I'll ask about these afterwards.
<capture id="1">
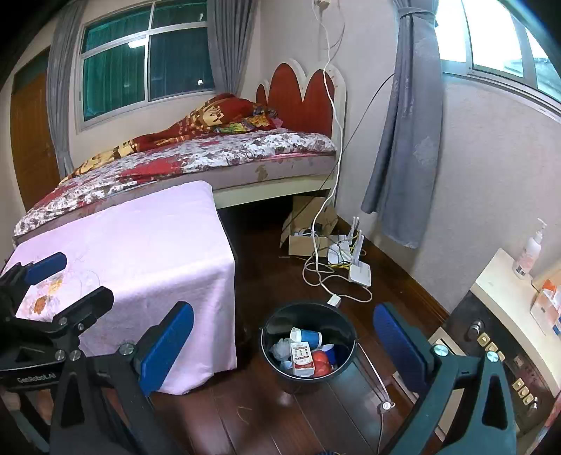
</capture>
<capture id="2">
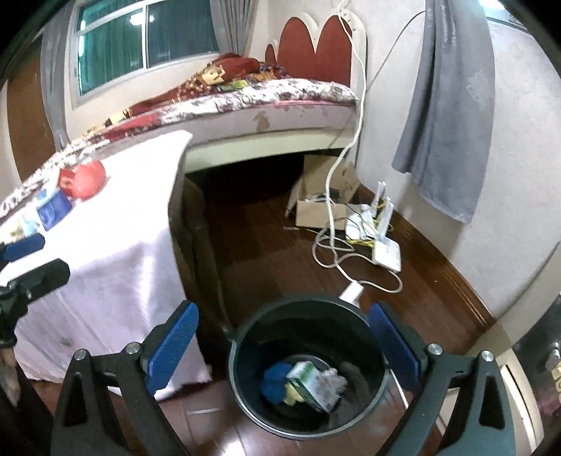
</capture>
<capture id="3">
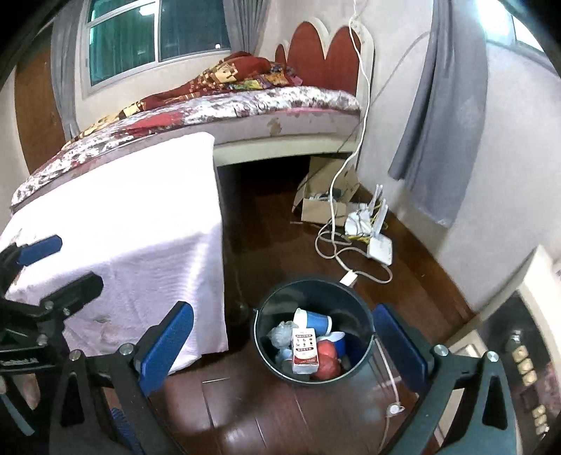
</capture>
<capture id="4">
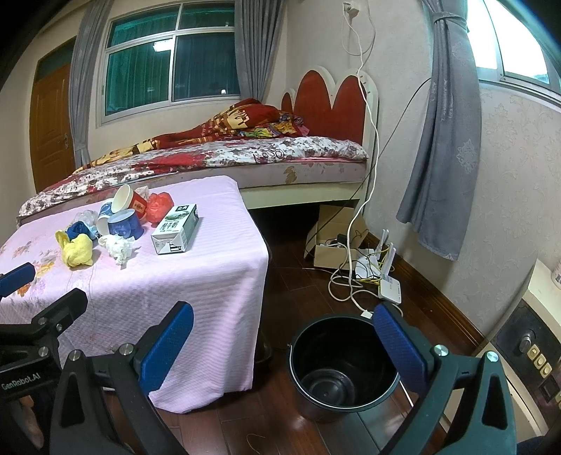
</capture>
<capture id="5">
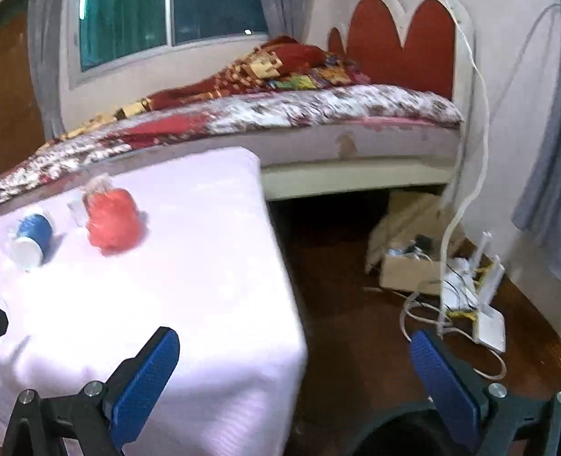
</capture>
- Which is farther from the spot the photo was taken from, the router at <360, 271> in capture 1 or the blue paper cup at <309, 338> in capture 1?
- The router
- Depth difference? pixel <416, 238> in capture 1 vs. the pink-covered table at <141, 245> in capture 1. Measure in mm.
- Approximately 181 mm
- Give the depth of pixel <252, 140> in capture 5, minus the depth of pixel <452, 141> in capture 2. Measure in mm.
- 326 mm
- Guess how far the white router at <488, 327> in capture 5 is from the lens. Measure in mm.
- Approximately 569 mm
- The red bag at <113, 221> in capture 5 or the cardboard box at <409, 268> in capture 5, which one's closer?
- The red bag
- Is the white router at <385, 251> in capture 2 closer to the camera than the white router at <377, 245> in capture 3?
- Yes
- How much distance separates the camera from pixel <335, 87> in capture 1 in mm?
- Approximately 916 mm
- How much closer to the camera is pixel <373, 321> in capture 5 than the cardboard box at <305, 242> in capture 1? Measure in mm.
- 368 mm
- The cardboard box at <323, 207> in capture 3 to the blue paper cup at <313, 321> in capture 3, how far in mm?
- Approximately 563 mm
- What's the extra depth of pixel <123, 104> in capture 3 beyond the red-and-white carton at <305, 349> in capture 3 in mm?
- Approximately 959 mm
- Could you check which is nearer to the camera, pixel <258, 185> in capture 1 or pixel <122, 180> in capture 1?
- Pixel <122, 180> in capture 1
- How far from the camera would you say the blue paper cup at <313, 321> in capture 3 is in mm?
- Approximately 495 mm
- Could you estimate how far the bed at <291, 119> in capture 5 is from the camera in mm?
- Approximately 674 mm
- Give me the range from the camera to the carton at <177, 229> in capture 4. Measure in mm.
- Approximately 315 mm
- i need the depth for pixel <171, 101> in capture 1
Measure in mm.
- Approximately 1679 mm
